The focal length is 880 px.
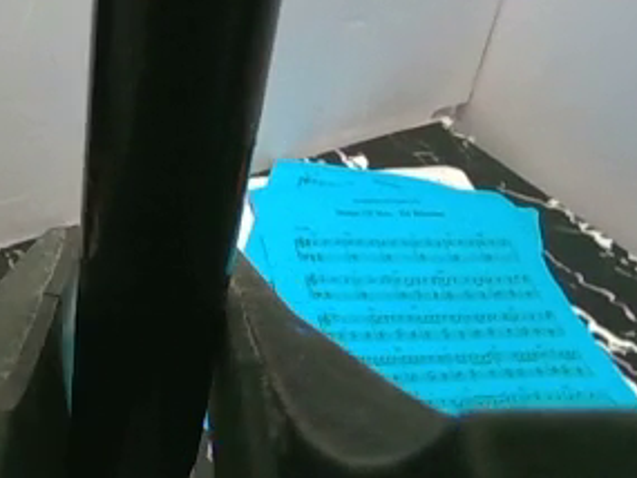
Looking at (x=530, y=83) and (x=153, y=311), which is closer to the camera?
(x=153, y=311)

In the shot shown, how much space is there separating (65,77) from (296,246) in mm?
206

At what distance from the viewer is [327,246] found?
25.62 inches

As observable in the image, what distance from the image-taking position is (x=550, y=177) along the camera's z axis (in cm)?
80.8

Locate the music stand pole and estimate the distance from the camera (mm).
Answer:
(182, 97), 89 mm

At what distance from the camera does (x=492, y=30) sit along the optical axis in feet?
2.669

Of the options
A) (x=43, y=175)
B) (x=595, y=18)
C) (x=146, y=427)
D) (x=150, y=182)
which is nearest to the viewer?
(x=150, y=182)

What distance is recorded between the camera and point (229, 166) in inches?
3.83

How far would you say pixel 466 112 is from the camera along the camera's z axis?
2.840ft

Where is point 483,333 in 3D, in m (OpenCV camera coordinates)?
(0.106, 0.061, 0.618)

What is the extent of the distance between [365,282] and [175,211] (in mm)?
537

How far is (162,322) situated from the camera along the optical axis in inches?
4.22

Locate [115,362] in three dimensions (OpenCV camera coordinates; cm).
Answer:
(-2.6, 1.6, 11.1)

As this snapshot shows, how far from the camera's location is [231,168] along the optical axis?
0.098 meters

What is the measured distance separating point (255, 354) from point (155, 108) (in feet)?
0.092

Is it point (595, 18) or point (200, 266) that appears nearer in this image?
point (200, 266)

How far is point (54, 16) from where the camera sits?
0.516 m
